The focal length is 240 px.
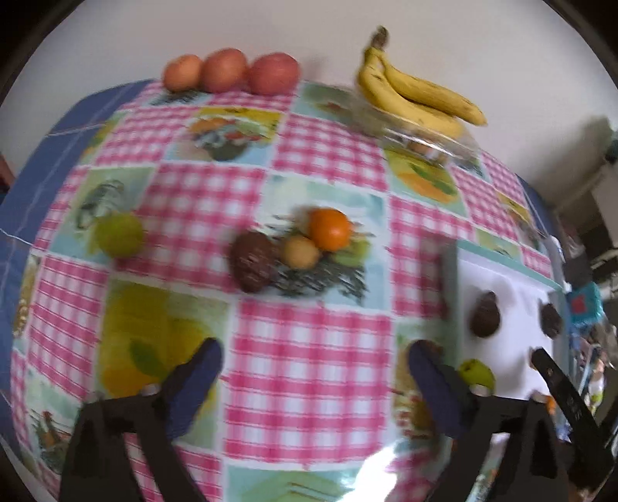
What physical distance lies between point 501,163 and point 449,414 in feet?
1.764

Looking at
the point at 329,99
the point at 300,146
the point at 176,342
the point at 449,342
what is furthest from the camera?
the point at 329,99

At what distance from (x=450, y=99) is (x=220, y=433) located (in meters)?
0.422

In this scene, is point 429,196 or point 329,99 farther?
point 329,99

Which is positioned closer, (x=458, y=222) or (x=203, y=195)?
(x=203, y=195)

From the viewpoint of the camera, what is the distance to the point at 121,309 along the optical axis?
0.139 meters

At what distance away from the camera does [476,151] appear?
0.730 feet

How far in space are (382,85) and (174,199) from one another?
0.801ft

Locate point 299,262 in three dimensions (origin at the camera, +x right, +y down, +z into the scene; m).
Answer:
(-0.009, -0.006, 0.168)

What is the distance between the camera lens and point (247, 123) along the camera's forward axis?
0.746 ft

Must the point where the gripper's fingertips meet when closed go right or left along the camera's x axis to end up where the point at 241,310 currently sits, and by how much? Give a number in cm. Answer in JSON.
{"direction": "left", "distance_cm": 5.0}

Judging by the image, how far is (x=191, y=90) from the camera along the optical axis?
9.86 inches

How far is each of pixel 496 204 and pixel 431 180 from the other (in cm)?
14.2

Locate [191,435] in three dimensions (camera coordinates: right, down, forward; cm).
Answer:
(-8.4, 11.4, 11.9)

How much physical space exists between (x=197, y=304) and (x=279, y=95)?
30.3 cm

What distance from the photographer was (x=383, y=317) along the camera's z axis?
180mm

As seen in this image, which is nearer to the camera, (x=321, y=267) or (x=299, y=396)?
(x=299, y=396)

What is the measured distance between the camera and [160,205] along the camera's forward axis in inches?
6.93

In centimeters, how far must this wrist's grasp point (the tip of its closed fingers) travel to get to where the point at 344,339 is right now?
4.7

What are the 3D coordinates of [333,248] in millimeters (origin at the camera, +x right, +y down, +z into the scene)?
(16, -17, 175)

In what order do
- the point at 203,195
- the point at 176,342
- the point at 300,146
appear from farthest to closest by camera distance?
the point at 300,146 → the point at 203,195 → the point at 176,342

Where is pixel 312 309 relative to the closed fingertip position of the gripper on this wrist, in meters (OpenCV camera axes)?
(0.000, -0.007, 0.041)

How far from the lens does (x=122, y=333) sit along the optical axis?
133 millimetres

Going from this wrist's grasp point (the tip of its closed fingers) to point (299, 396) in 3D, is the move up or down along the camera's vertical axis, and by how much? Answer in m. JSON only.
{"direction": "down", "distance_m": 0.052}

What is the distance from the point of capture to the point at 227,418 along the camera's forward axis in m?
0.131

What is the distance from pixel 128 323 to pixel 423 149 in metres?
0.354

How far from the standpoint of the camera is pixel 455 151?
234 mm
